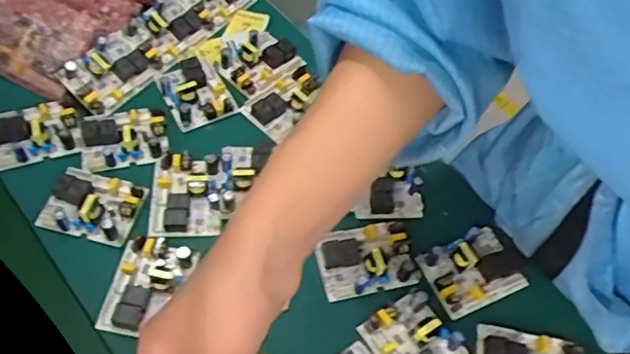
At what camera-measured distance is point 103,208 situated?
0.508m

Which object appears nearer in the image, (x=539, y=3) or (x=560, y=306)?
(x=539, y=3)

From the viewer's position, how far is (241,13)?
0.682m

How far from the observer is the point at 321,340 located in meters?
0.471

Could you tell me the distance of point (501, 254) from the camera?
0.513 meters

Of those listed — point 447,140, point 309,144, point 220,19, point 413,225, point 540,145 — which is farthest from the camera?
point 220,19

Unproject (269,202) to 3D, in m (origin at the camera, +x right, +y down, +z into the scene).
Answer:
(-0.024, 0.013, 0.306)

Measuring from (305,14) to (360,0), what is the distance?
1967 mm

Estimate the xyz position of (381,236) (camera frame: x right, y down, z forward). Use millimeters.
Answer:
(60, 53, 520)

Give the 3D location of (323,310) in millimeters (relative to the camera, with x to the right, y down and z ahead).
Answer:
(7, 112, 485)

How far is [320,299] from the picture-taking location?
487 mm

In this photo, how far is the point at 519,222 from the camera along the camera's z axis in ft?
1.564

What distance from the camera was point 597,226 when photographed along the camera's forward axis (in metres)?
0.396

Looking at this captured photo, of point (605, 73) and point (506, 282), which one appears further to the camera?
point (506, 282)

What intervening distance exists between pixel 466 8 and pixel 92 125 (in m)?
0.390

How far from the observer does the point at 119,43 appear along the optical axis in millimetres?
611

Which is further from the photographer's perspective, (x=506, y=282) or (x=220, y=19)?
(x=220, y=19)

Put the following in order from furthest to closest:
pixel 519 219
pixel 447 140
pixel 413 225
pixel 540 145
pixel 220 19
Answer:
pixel 220 19
pixel 413 225
pixel 519 219
pixel 540 145
pixel 447 140

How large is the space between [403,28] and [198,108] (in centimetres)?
32.3

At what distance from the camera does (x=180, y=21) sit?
64.3 centimetres

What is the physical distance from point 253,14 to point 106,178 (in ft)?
0.902

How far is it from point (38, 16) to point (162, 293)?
1.060 ft

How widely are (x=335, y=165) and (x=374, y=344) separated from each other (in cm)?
21.1
